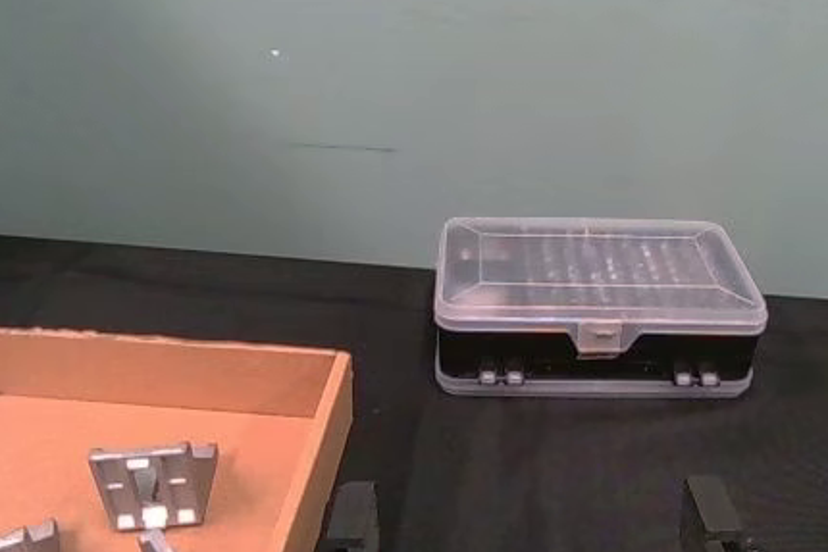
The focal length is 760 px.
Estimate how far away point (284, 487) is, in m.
0.32
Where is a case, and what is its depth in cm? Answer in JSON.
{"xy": [599, 304], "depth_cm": 35.6}
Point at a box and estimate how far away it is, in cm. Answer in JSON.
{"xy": [118, 368], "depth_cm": 34.6}
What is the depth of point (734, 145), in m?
0.68
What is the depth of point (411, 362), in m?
0.39
